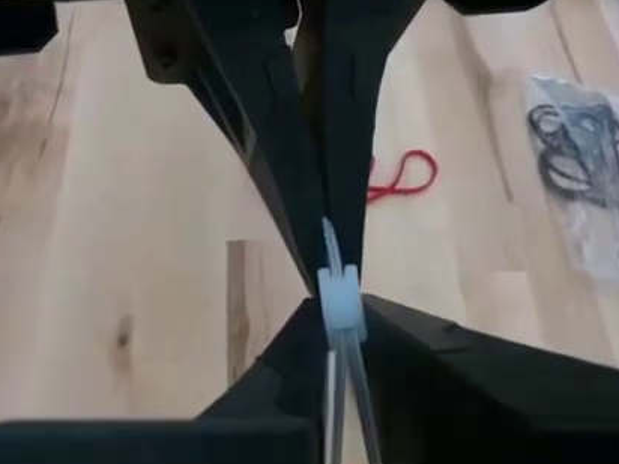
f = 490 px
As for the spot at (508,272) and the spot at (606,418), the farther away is the spot at (508,272).
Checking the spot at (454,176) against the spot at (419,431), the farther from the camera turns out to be the spot at (454,176).
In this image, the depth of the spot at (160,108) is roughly 289 millimeters.
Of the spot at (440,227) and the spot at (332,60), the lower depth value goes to the spot at (332,60).
